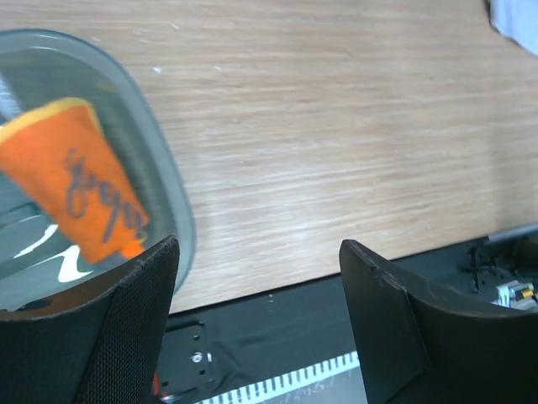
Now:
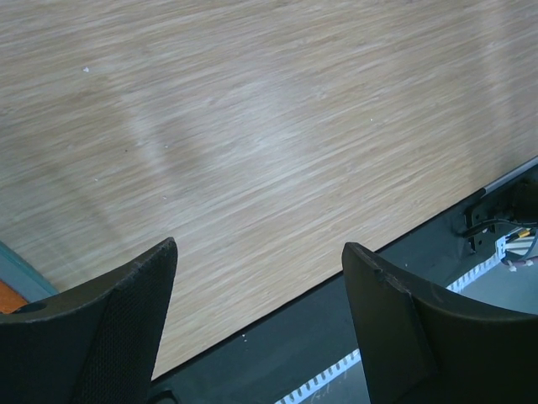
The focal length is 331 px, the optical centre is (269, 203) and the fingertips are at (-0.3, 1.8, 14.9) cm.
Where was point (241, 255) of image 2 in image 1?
[284, 224]
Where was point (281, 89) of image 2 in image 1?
[334, 112]
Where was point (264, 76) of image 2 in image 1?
[324, 100]
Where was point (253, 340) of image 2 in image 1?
[278, 303]
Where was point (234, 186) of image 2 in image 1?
[291, 168]
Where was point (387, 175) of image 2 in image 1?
[405, 198]
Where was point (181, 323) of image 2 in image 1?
[226, 266]
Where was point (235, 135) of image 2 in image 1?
[298, 133]
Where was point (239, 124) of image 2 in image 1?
[301, 127]
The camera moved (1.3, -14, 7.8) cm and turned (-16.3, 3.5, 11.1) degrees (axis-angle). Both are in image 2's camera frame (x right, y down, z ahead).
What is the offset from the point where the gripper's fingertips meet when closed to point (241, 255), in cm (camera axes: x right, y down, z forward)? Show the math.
In image 1: (284, 224)
Lens distortion: small
Without the rotation = (284, 224) rotated by (16.3, -3.5, -11.1) degrees = (258, 128)
Parallax in y = 128 - 255 = -127 px
Pixels from centre = 128 - 203 = -75 px
Depth = (focal length * move down - pixels from centre * move ahead) / parallax = (331 * (-14) - (-75) * 7.8) / (-127) = (-4634 - (-585)) / (-127) = -4049 / (-127) = 31.9 cm
Right of the camera = (x - centre x) * depth / focal length = (241 - 269) * 31.9 / 331 = -2.7 cm
Down from the camera = (y - centre y) * depth / focal length = (255 - 203) * 31.9 / 331 = 5.0 cm
From the fingertips = (right, down, depth) - fingertips = (-2.7, 5.0, 31.9) - (-0.3, 1.8, 14.9) = (-2.4, 3.2, 17.0) cm
Is that point where the fingertips would close? no
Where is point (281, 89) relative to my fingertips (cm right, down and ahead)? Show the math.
In image 1: (334, 112)
Lens distortion: small
Without the rotation = (334, 112) rotated by (16.3, -3.5, -11.1) degrees = (290, -10)
Parallax in y = -10 - 89 = -99 px
Pixels from centre = -10 - 203 = -213 px
Depth = (focal length * move down - pixels from centre * move ahead) / parallax = (331 * (-14) - (-213) * 7.8) / (-99) = (-4634 - (-1661.4)) / (-99) = -2972.6 / (-99) = 30.0 cm
Right of the camera = (x - centre x) * depth / focal length = (281 - 269) * 30.0 / 331 = 1.1 cm
Down from the camera = (y - centre y) * depth / focal length = (89 - 203) * 30.0 / 331 = -10.3 cm
From the fingertips = (right, down, depth) - fingertips = (1.1, -10.3, 30.0) - (-0.3, 1.8, 14.9) = (1.4, -12.1, 15.1) cm
Is that point where the fingertips would close? no
